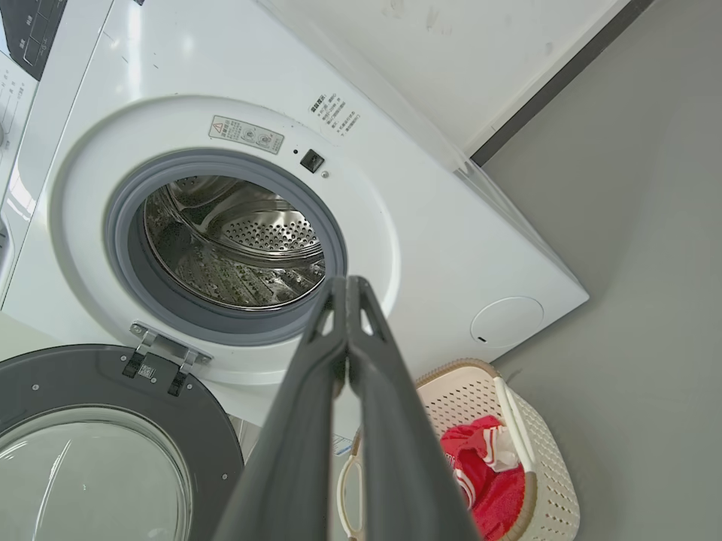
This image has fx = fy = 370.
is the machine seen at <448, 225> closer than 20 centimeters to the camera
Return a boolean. False
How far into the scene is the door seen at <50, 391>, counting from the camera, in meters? 0.479 meters.
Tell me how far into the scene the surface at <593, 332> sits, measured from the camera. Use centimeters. 58.4 centimeters.
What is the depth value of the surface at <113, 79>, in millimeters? 367 millimeters.
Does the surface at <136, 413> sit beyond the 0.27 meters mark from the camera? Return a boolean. True
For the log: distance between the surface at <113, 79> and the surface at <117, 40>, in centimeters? 3.9 centimeters.
